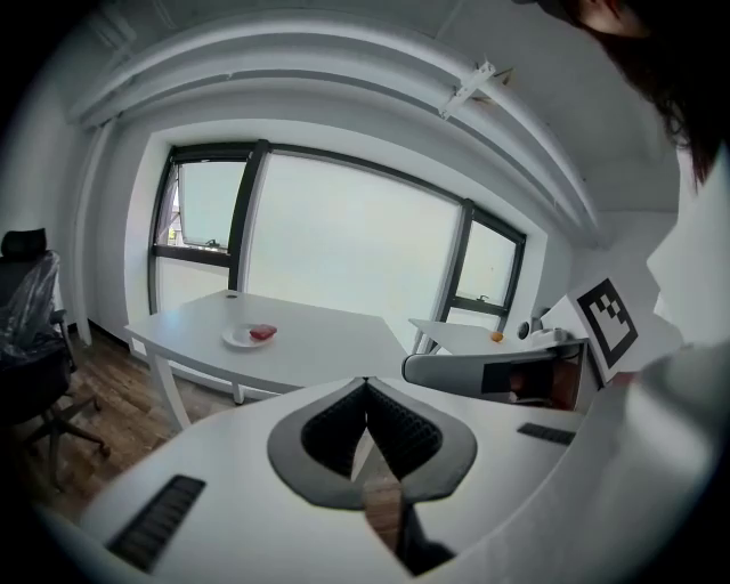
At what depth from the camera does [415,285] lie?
138.4cm

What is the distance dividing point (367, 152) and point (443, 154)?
49.1 centimetres

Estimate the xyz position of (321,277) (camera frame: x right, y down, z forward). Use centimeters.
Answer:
(-32.0, -10.5, 123.5)

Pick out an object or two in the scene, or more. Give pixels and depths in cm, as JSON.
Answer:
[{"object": "plate", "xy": [240, 337], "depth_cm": 43.3}, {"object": "meat", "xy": [265, 332], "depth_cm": 45.9}]

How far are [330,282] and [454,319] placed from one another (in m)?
1.180

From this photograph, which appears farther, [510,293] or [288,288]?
[510,293]

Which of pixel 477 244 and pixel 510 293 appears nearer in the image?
pixel 477 244

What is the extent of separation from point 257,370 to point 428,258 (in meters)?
1.355

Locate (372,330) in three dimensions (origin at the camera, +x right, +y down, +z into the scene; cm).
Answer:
(3.4, 16.9, 74.7)

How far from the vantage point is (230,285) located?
1038 mm

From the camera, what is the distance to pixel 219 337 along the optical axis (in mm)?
404

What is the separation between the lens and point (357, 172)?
1.122m

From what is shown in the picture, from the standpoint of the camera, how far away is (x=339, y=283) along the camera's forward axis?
4.158ft

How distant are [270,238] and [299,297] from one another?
1.552ft

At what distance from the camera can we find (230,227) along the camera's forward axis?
3.182 feet

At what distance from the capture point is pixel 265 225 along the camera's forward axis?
3.562 ft

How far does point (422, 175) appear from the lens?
1090mm

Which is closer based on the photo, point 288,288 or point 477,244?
point 288,288
